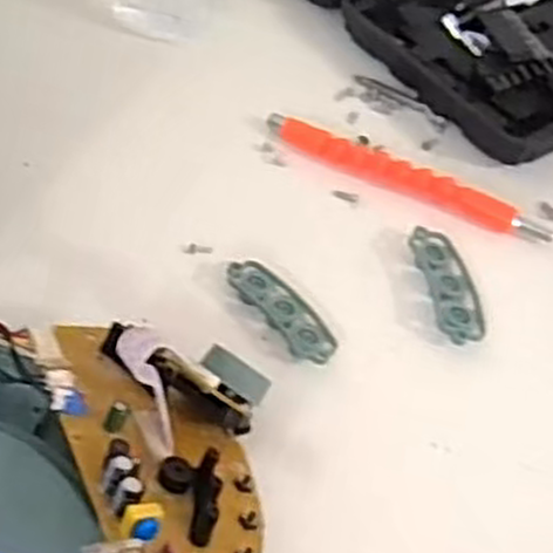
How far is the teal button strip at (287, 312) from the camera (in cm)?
47.7
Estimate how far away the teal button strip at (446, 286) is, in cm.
48.4
